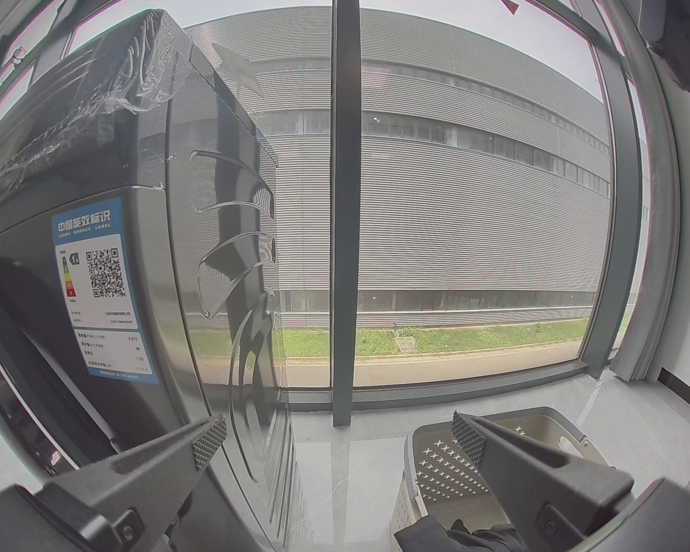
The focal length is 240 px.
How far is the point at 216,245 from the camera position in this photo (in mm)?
187

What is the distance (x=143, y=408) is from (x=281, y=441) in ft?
1.283

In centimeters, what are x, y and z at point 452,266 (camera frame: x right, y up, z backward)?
(39.0, 3.9, -82.1)

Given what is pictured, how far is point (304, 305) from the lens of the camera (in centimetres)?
78.7

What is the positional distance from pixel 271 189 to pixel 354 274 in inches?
12.22

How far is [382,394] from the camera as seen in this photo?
848mm

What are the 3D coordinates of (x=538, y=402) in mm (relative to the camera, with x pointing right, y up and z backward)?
(884, -545, -789)

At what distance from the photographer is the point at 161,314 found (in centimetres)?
11.0

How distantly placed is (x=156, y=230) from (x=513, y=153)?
1074mm

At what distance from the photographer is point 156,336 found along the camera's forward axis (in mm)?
108

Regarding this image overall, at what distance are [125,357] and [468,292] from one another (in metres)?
0.972

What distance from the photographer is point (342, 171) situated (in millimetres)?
575

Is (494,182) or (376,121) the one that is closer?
(376,121)

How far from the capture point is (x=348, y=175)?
578mm

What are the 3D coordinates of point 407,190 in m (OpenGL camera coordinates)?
(0.205, 0.282, -0.743)

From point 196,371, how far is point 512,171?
107.1 cm

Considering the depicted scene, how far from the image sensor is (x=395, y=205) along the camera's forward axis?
2.473ft

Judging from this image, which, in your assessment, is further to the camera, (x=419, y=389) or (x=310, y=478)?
(x=419, y=389)

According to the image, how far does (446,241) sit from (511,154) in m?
0.442

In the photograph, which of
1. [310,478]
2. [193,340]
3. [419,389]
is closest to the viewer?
[193,340]

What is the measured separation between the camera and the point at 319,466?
569mm

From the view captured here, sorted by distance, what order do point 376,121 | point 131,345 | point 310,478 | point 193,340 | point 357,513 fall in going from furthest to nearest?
point 376,121
point 310,478
point 357,513
point 193,340
point 131,345
